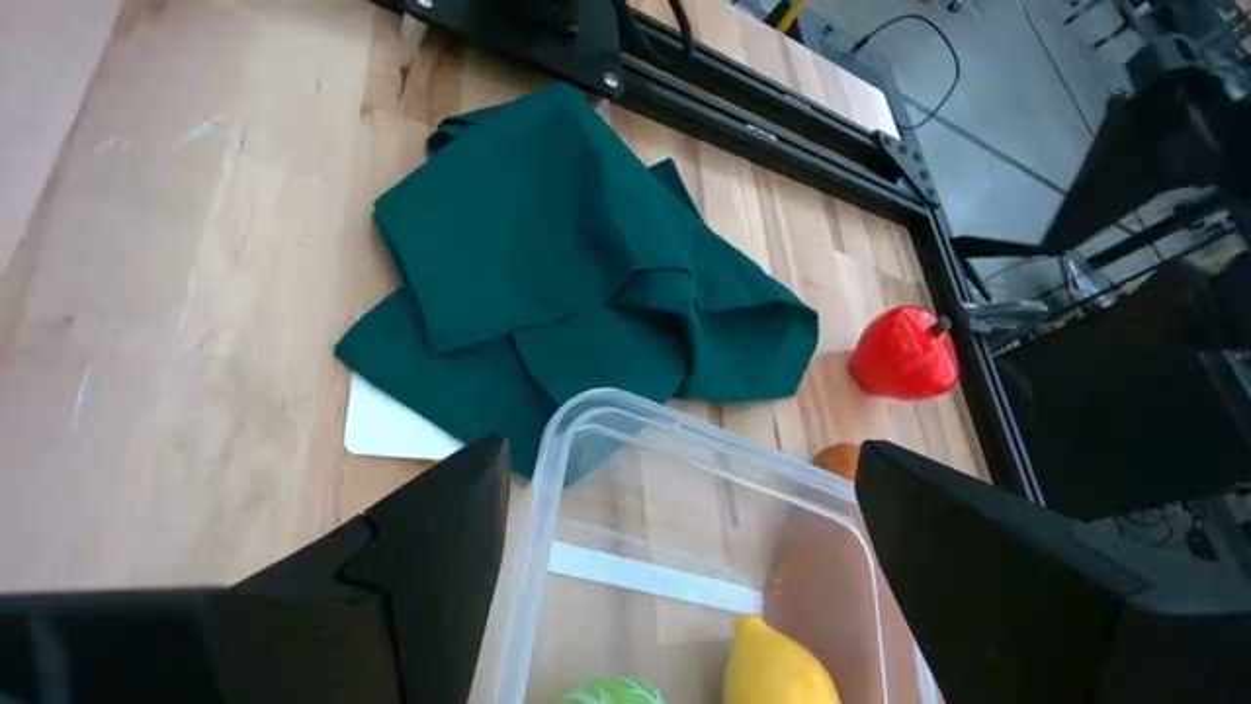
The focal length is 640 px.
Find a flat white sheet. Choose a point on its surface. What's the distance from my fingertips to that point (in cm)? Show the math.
Where the fingertips would meet: at (683, 467), depth ~ 10.9 cm
Flat white sheet: at (401, 423), depth ~ 24.0 cm
Ahead = object depth - fingertip depth = 24.0 - 10.9 = 13.1 cm
Right of the fingertips ~ -9.3 cm
Down from the fingertips ~ 0.6 cm
Distance = sqrt(ahead**2 + right**2 + down**2) = sqrt(13.1**2 + (-9.3)**2 + 0.6**2) = 16.1 cm
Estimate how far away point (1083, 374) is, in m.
2.061
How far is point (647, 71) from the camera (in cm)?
40.0
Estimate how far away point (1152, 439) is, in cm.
191.2
